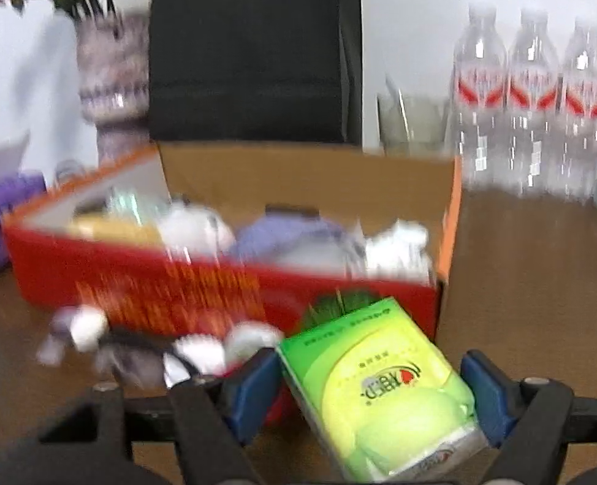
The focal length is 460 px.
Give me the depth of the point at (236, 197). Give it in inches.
19.4 inches
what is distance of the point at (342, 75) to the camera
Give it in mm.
460 millimetres
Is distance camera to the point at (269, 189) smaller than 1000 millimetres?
Yes
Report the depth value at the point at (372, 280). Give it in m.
0.214 metres
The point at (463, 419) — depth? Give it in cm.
10.8 centimetres
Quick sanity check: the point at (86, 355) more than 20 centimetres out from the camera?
Yes
